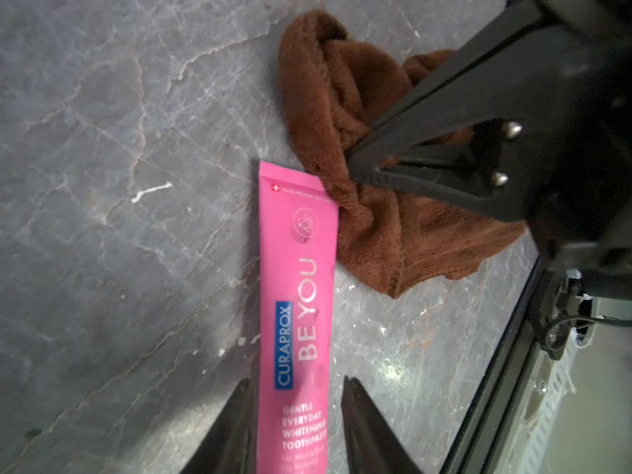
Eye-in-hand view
**Say which is nearer to the lens: the point at (536, 172) or the point at (579, 55). Format: JSON**
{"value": "point at (579, 55)"}

**What's the depth to the point at (488, 287)? (in millimetres) Format: JSON**
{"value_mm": 231}

**In this image, is the point at (570, 177) over 40 mm away from the camera? Format: JSON**
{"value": true}

**depth from camera for the point at (109, 333)
(in millimetres) Format: JSON**
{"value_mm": 92}

**the depth at the point at (570, 160)? (in millimetres) Format: JSON**
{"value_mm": 97}

